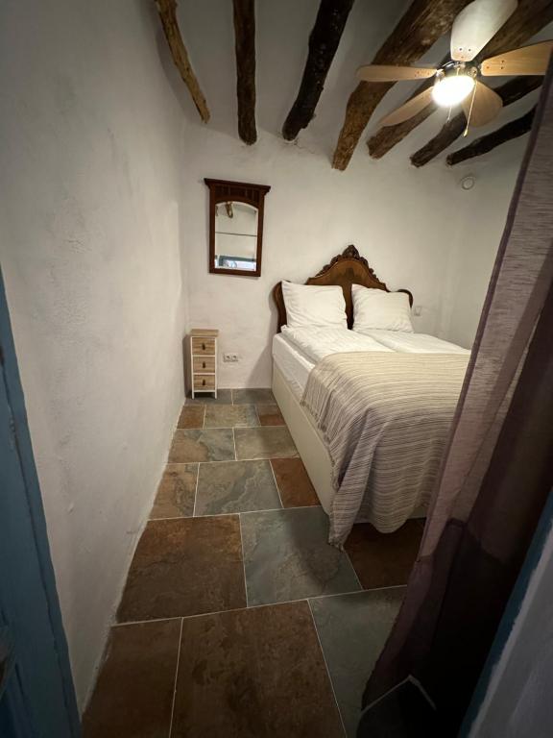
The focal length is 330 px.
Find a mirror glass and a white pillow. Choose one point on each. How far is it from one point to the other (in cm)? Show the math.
Mirror glass: at (235, 235), depth ≈ 339.6 cm
White pillow: at (314, 306), depth ≈ 344.6 cm
Difference in the image plane ≈ 108.5 cm
Depth difference = 344.6 − 339.6 = 5.0 cm
Total distance = √(difference in the image plane² + depth difference²) = √(108.5² + 5.0²) = 108.6 cm
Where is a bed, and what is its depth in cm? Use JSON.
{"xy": [336, 364], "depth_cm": 216.0}
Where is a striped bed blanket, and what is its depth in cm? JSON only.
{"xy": [382, 430], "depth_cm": 174.1}
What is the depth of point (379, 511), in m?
1.840
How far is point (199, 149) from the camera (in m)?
3.100
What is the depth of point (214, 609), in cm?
161.6
